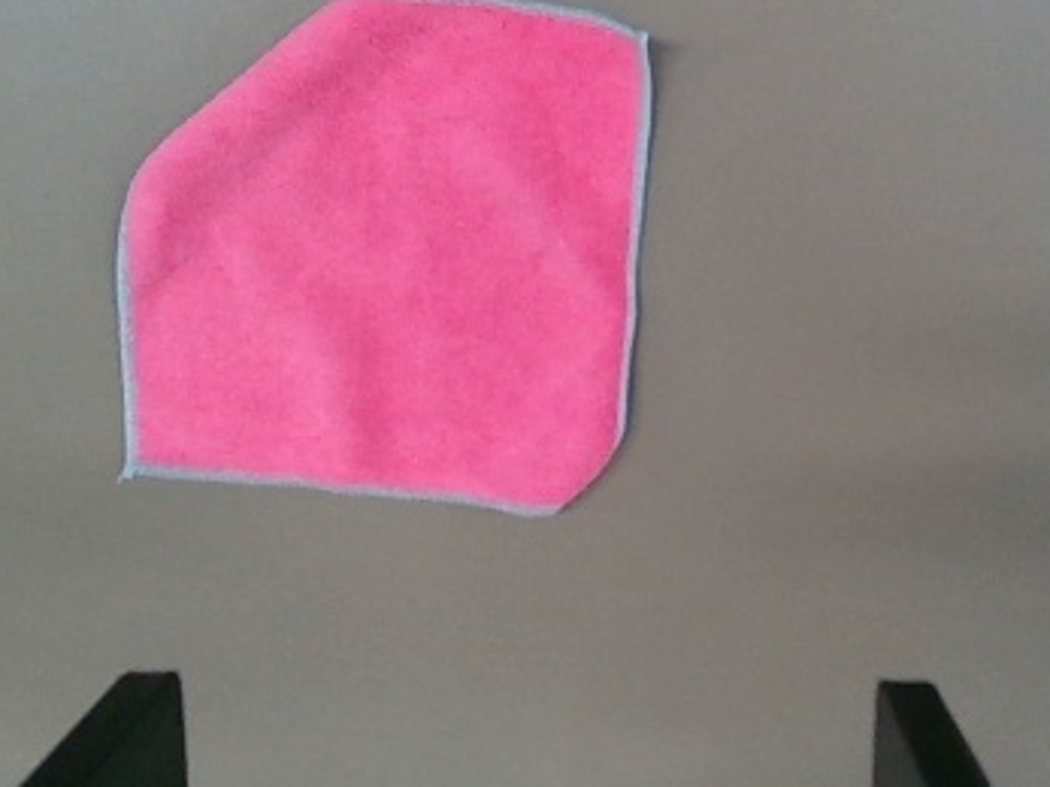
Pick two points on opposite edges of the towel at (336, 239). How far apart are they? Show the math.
Physical size ≈ 23.8 cm
Edge pixels: (121, 219), (636, 267)
Apparent size = √((636 - 121)² + (267 - 219)²) = 517 px
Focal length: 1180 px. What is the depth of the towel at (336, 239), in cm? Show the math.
Distance = focal length · physical size / apparent size = 1180 · 23.8 / 517 = 54.3 cm
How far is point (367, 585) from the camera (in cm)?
56.9
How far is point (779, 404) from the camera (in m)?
0.551
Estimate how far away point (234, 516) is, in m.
0.564
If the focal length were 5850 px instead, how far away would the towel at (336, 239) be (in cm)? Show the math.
Distance = focal length · physical size / apparent size = 5850 · 23.8 / 517 = 269.3 cm
